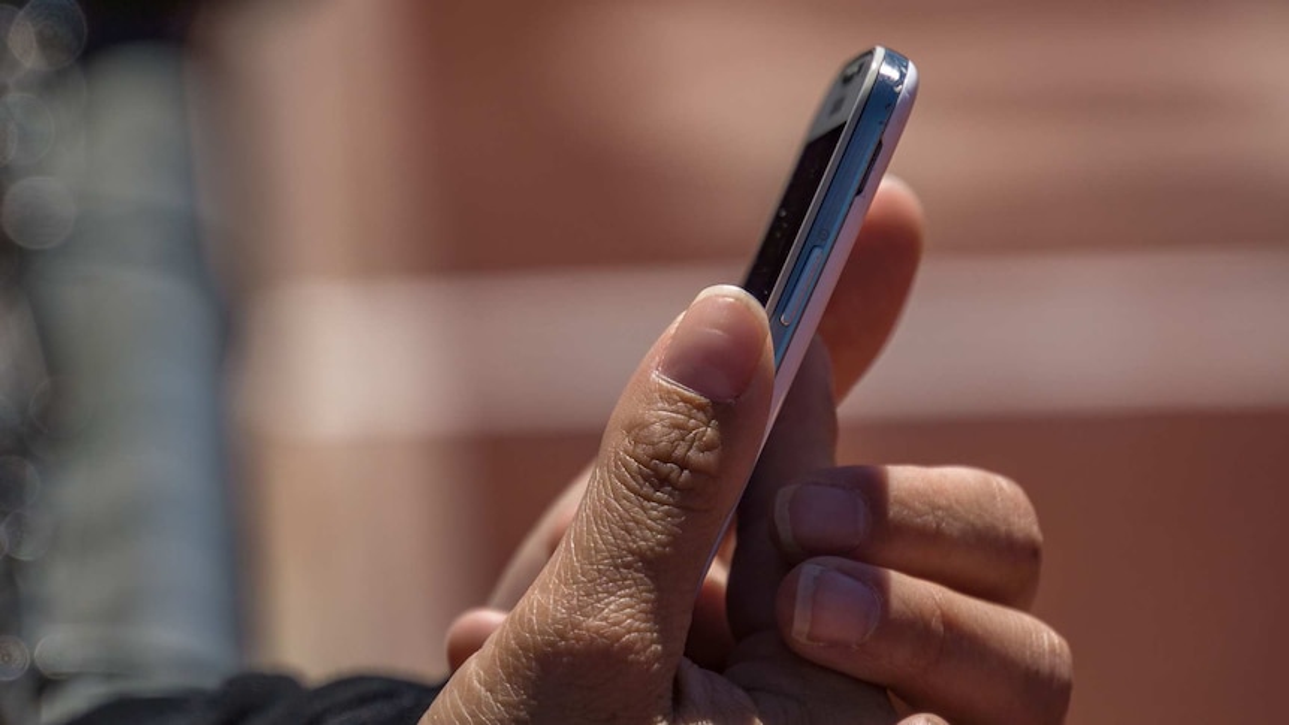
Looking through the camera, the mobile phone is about 264 mm away.
